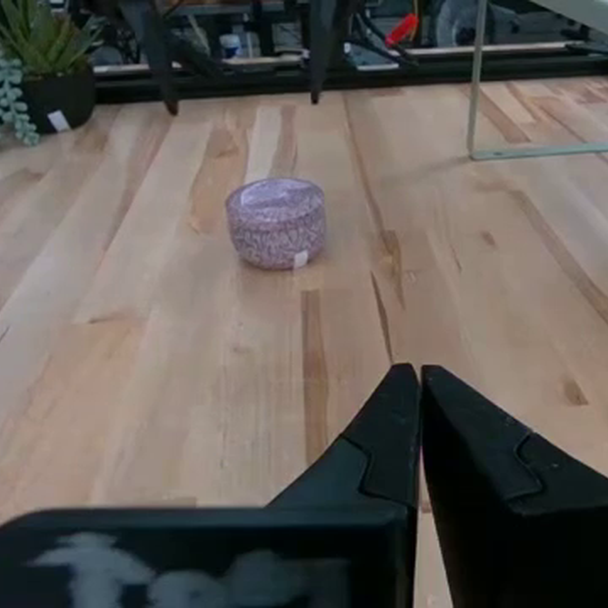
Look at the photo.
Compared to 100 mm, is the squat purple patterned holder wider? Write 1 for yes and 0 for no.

0

